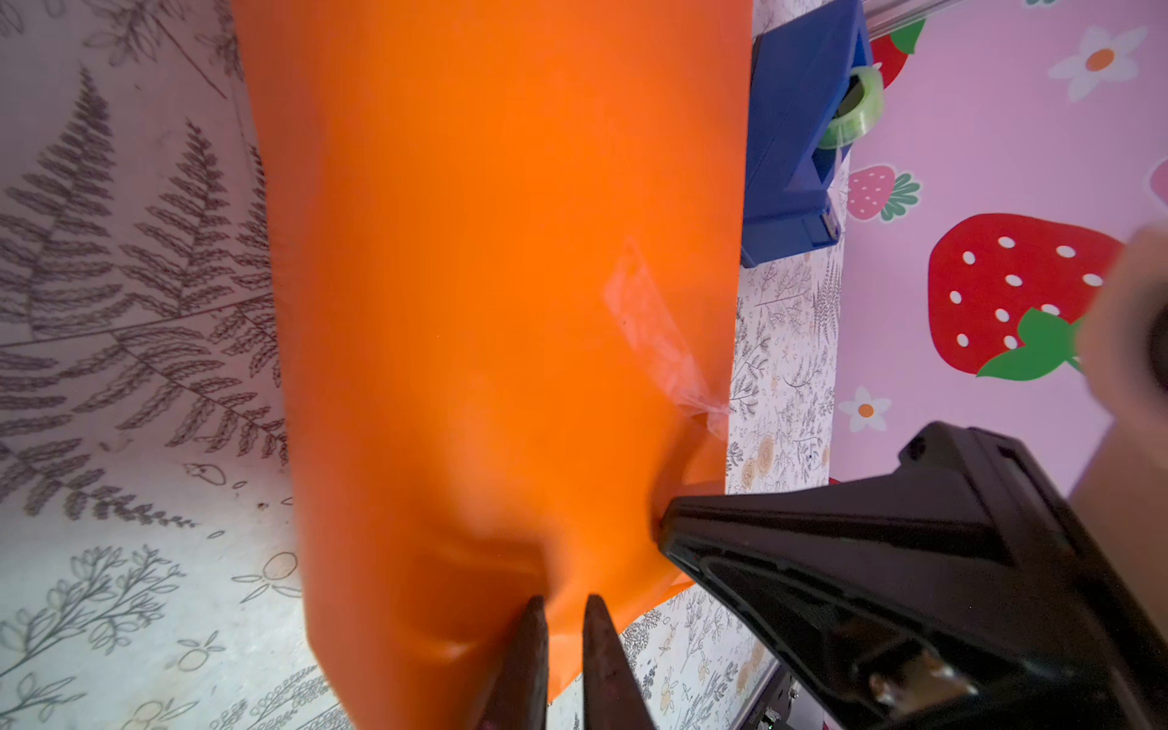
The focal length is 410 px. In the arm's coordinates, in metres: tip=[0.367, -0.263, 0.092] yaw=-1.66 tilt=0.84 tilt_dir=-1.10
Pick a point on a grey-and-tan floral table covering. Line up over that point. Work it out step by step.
Grey-and-tan floral table covering: at (152, 619)
Going straight down, the gripper lands at: (550, 611)
Gap right in the image ≈ -0.070 m
Gap up in the image ≈ -0.007 m
Image right, in the arm's axes = (cos(yaw), sin(yaw)) = (cos(-1.66), sin(-1.66)) = (-0.089, -0.996)
Image up, in the arm's axes = (-sin(yaw), cos(yaw)) = (0.996, -0.089)
Move = gap right × image right + gap up × image up = -0.070 × (-0.089, -0.996) + (-0.007) × (0.996, -0.089) = (-0.001, 0.070) m
New position = tip + move = (0.367, -0.263) + (-0.001, 0.070) = (0.366, -0.193) m
Length of the move = √((-0.001)² + 0.070²) = 0.070 m
Lined up before the move (within 0.02 m)? 0.070 ≥ 0.02, so no
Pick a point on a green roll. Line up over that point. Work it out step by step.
Green roll: at (861, 107)
Going straight down, the gripper lands at: (550, 611)
Gap right in the image ≈ 0.271 m
Gap up in the image ≈ 0.210 m
Image right, in the arm's axes = (cos(yaw), sin(yaw)) = (cos(-1.66), sin(-1.66)) = (-0.089, -0.996)
Image up, in the arm's axes = (-sin(yaw), cos(yaw)) = (0.996, -0.089)
Move = gap right × image right + gap up × image up = 0.271 × (-0.089, -0.996) + 0.210 × (0.996, -0.089) = (0.185, -0.289) m
New position = tip + move = (0.367, -0.263) + (0.185, -0.289) = (0.552, -0.552) m
Length of the move = √(0.185² + (-0.289)²) = 0.343 m
Lined up before the move (within 0.02 m)? 0.343 ≥ 0.02, so no
